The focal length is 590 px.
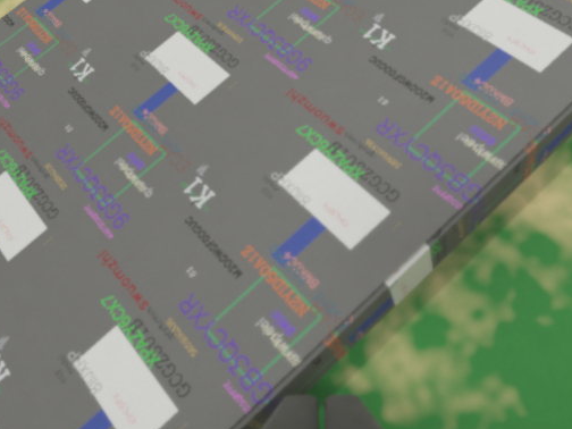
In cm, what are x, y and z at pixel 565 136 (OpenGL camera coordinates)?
(5.8, 1.6, -12.0)

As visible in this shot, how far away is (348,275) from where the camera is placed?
108mm

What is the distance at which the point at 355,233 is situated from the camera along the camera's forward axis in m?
0.11

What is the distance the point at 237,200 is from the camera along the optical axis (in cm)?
12.2

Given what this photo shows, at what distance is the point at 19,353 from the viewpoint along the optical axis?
0.12 metres

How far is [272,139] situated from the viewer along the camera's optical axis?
12.7 cm

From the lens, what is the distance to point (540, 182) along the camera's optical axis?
11.9cm

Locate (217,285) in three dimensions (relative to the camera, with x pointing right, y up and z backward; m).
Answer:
(-0.013, -0.014, -0.115)

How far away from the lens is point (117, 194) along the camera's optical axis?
0.431 feet

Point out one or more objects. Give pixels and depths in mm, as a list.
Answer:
- book (213,186): 125 mm

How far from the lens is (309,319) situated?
0.11 meters
